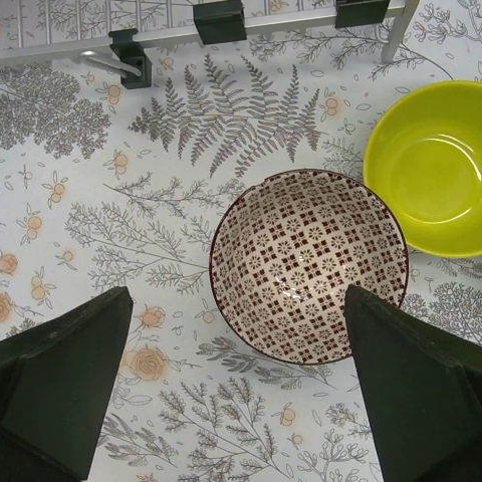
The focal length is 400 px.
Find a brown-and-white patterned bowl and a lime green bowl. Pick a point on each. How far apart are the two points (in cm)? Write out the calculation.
Brown-and-white patterned bowl: at (309, 265), depth ≈ 28.2 cm
Lime green bowl: at (456, 166), depth ≈ 28.6 cm
Difference in the image plane ≈ 13.0 cm
Depth difference = 28.6 − 28.2 = 0.4 cm
Total distance = √(difference in the image plane² + depth difference²) = √(13.0² + 0.4²) = 13.0 cm
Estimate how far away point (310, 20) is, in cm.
24.7
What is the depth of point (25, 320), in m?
0.339
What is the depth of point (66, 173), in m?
0.337
